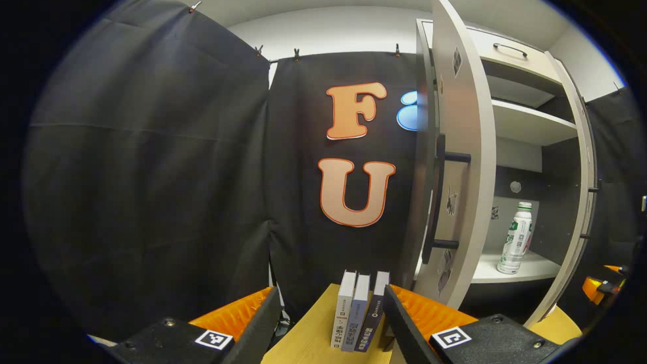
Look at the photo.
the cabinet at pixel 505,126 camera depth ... 432 millimeters.
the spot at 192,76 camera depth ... 567 millimeters.
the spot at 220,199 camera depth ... 710 millimeters.
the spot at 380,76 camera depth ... 921 millimeters.
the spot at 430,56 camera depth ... 392 millimeters.
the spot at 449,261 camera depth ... 187 millimeters.
